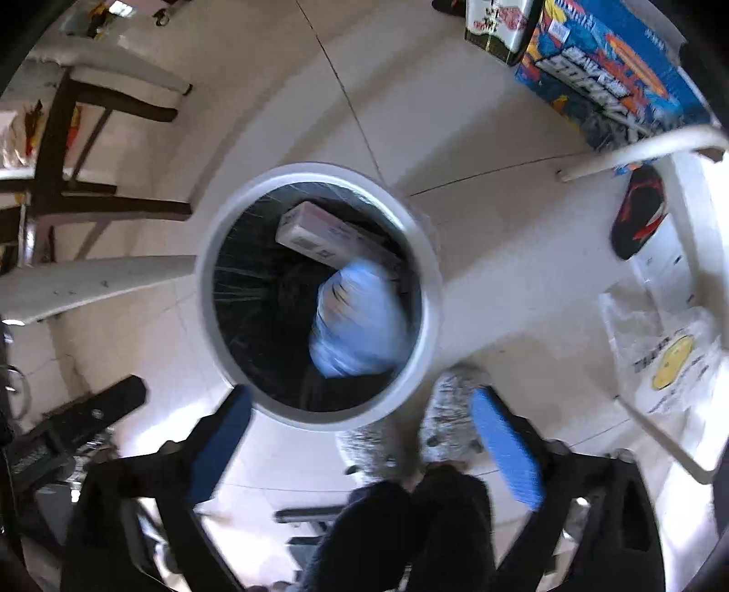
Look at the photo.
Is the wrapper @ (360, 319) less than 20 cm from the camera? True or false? false
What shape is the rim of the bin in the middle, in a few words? Round, like a circle
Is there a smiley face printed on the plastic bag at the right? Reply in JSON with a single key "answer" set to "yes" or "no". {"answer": "yes"}
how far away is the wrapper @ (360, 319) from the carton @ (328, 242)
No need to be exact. 10 cm
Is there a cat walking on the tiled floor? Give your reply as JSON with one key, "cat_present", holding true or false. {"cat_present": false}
